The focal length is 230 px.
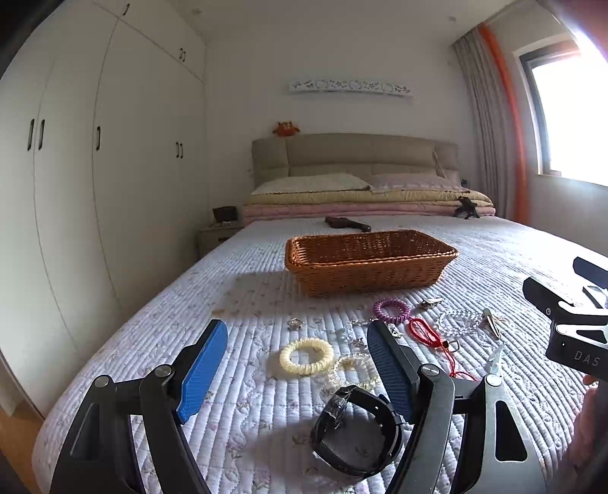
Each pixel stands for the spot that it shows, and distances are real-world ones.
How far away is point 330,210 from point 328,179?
0.245 meters

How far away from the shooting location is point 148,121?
1060 mm

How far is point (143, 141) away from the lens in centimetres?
106.1

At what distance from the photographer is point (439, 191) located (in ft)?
4.166

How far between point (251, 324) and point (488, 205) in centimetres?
174.7

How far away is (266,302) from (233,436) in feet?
0.756

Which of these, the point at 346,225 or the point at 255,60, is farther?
the point at 255,60

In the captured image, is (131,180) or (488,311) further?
(131,180)

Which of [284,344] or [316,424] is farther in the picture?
[284,344]

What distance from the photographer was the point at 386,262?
1.030 feet

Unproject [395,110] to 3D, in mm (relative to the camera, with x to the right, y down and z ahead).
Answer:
(891, -1390, 1713)

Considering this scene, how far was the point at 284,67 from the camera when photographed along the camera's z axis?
1633 mm

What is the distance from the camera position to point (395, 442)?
0.110 metres

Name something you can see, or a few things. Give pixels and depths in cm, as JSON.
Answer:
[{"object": "wicker basket", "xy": [365, 262], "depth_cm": 31.6}, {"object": "folded blankets", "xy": [365, 205], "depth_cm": 128.4}]

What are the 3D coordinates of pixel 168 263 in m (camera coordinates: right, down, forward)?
(-0.872, 0.021, 1.392)

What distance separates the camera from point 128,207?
1.003 metres

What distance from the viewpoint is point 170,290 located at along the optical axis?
420 millimetres

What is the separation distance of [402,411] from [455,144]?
2.472m
